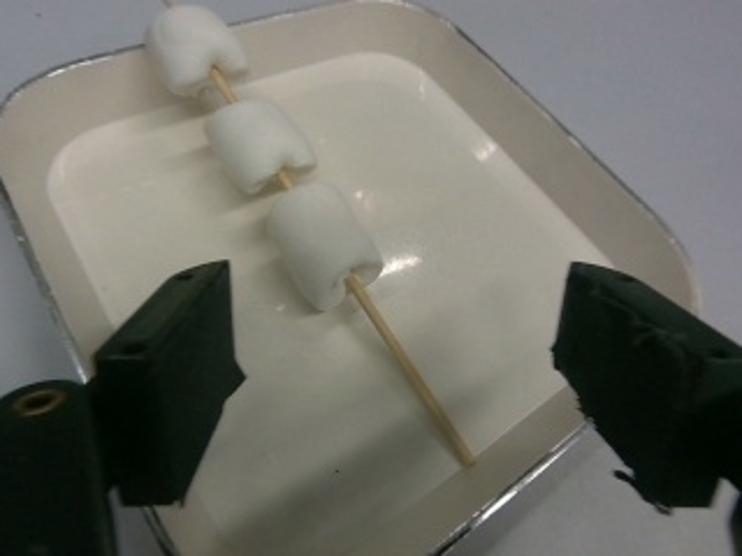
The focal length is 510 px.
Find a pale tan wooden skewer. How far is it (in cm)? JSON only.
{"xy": [284, 179], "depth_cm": 13.2}
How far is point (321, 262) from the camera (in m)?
0.123
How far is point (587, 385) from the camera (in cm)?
8.5
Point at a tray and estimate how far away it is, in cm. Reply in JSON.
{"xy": [488, 202], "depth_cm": 16.2}
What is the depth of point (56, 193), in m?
0.136
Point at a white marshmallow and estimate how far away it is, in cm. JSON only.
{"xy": [328, 249], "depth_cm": 12.3}
